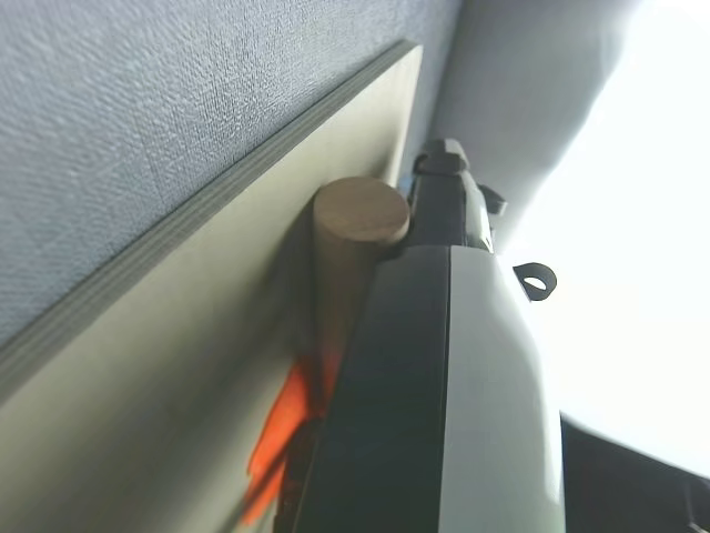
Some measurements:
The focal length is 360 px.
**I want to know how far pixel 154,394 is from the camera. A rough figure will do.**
Around 7 cm

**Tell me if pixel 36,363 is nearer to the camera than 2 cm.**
No

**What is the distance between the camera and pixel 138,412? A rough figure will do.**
Around 6 cm

